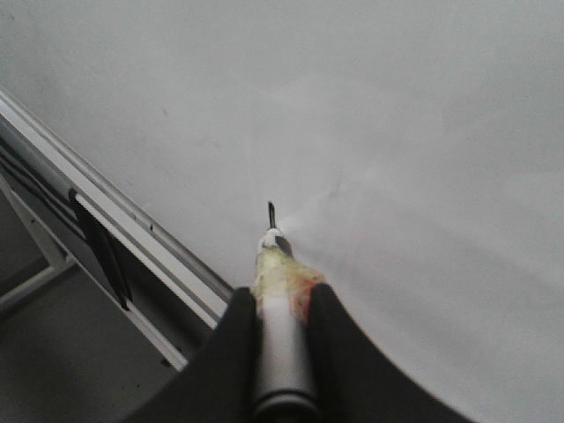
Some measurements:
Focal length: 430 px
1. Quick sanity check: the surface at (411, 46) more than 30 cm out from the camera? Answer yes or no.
No.
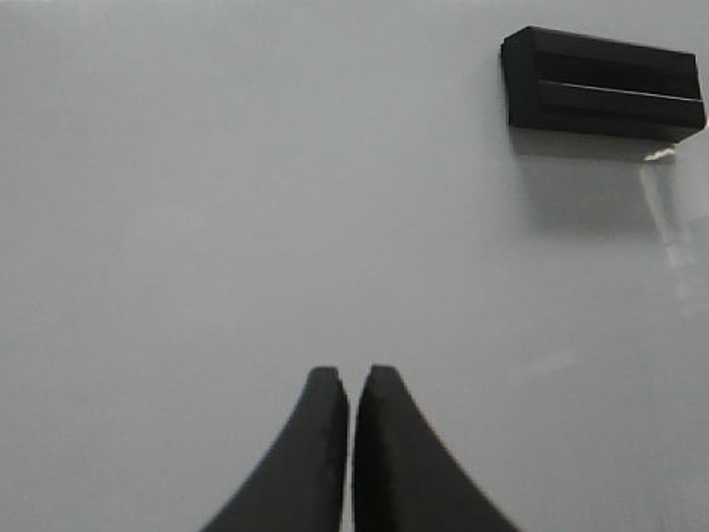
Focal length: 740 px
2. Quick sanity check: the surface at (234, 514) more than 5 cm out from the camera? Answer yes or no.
Yes.
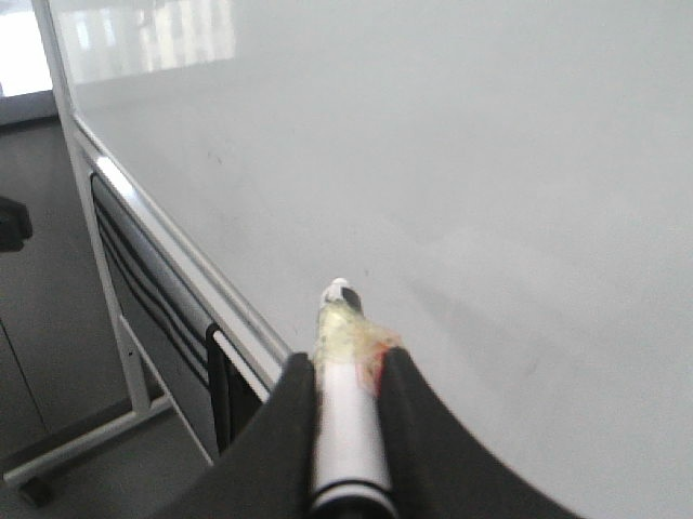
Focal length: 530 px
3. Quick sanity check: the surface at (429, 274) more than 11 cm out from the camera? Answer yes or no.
Yes.
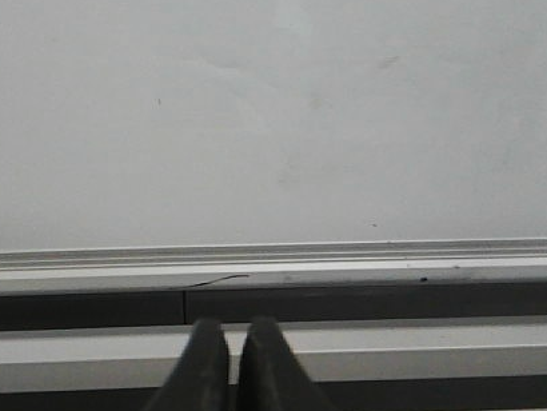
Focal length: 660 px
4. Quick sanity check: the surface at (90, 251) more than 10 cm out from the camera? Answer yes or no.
Yes.
